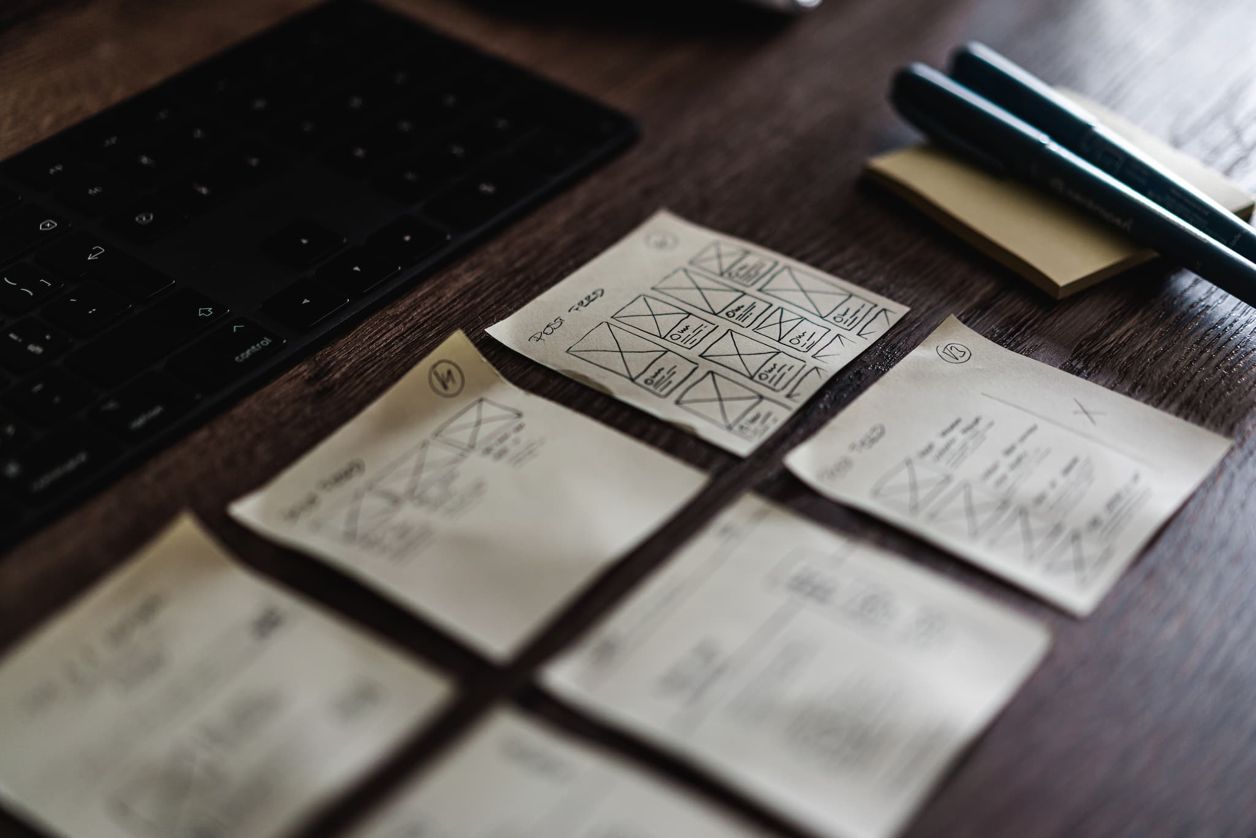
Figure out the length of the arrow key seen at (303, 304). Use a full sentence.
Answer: The real-world length of the arrow key seen at (303, 304) comes to approximately 20 millimetres.
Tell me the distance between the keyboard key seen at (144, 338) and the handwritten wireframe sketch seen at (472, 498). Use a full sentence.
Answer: The keyboard key seen at (144, 338) and the handwritten wireframe sketch seen at (472, 498) are 85 millimetres apart.
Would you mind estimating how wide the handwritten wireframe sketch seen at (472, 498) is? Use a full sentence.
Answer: The width across the handwritten wireframe sketch seen at (472, 498) works out to 63 millimetres.
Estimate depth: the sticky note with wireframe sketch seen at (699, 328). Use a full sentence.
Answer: From the look of it, the sticky note with wireframe sketch seen at (699, 328) is 396 millimetres from the camera.
